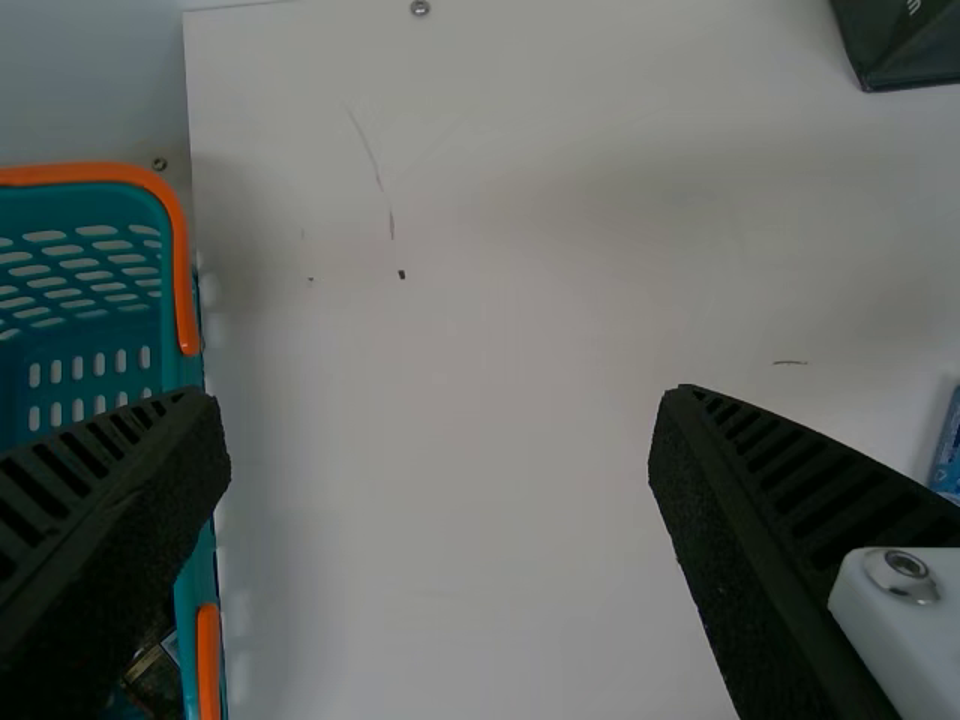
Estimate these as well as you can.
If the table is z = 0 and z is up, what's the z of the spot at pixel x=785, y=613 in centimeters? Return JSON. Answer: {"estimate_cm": 28.7}
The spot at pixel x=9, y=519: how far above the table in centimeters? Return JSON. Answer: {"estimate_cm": 27.7}
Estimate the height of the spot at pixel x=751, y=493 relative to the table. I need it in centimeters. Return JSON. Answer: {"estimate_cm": 27.3}
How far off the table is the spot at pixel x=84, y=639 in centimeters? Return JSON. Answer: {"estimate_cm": 27.8}
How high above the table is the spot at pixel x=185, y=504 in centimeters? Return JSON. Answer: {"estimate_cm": 25.6}
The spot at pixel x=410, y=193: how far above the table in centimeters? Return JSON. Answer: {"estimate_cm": 0.0}
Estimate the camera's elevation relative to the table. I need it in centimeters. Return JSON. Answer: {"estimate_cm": 35.8}
